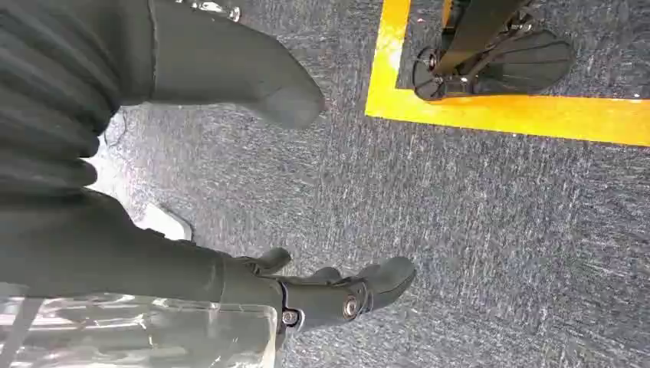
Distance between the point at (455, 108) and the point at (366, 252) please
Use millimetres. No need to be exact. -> 317 millimetres
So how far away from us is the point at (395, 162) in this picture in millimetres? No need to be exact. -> 626 millimetres
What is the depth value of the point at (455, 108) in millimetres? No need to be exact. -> 556 millimetres
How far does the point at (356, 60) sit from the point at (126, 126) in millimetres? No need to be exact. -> 1087 millimetres
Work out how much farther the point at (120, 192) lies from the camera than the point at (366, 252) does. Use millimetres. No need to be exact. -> 709 millimetres
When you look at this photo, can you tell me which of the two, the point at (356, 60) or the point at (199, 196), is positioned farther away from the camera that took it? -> the point at (199, 196)
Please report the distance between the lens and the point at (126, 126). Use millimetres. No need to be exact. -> 1331 millimetres
